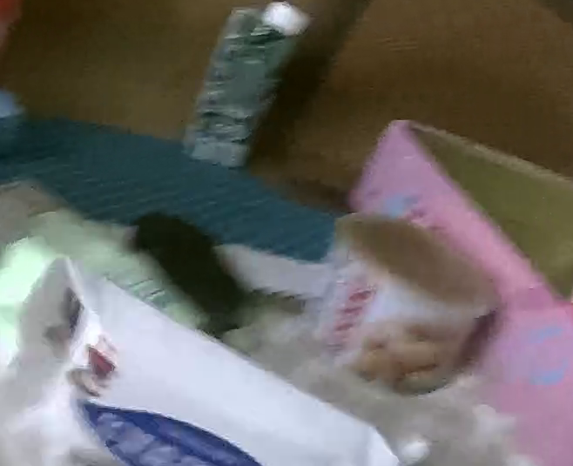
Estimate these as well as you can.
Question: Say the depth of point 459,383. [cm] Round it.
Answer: 32 cm.

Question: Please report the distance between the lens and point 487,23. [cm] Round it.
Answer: 55 cm.

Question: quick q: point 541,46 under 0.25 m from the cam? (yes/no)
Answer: No.

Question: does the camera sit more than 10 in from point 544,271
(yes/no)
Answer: Yes.

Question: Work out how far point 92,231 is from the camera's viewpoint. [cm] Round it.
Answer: 31 cm.

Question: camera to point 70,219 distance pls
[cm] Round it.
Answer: 31 cm.

